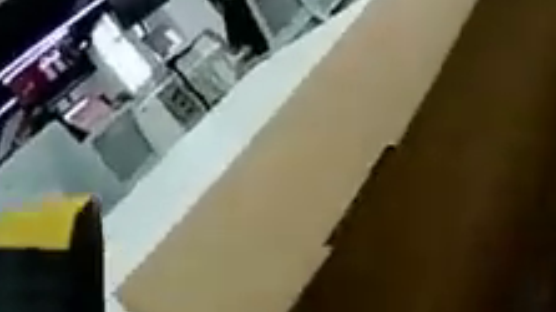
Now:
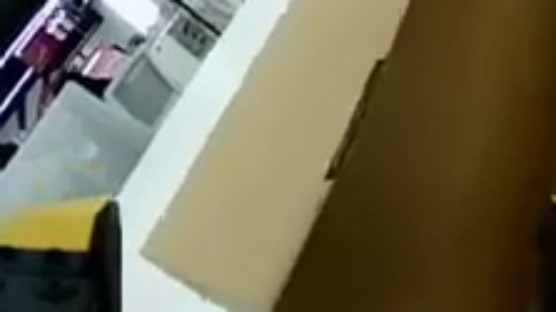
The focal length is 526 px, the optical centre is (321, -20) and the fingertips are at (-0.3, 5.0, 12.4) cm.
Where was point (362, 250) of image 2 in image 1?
out of view
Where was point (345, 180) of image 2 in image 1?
[341, 250]
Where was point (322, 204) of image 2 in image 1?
[317, 268]
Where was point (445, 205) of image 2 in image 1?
[431, 285]
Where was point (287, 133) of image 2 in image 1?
[286, 202]
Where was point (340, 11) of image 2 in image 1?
[352, 97]
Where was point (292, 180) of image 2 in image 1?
[289, 244]
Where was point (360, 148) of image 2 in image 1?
[358, 224]
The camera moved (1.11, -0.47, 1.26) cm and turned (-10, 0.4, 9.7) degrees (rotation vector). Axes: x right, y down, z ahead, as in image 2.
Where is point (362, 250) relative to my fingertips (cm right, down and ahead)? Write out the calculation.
Same point in image 1: out of view, so can't triangulate
Depth by eye ~ 13.1 cm
Right of the camera ~ 1.1 cm
Down from the camera ~ 7.4 cm
From the fingertips = (right, down, depth) - fingertips = (1.1, 7.4, 13.1) - (-0.3, 5.0, 12.4) = (1.4, 2.4, 0.7) cm
Would the fingertips close on that exact spot? no
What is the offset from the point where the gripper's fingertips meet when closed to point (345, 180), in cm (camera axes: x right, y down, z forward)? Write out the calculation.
Same point in image 1: (341, 250)
Lens distortion: too large to triangulate
Depth by eye ~ 13.6 cm
Right of the camera ~ 0.7 cm
Down from the camera ~ 5.5 cm
From the fingertips = (right, down, depth) - fingertips = (0.7, 5.5, 13.6) - (-0.3, 5.0, 12.4) = (1.0, 0.5, 1.2) cm
Would the fingertips close on that exact spot? maybe
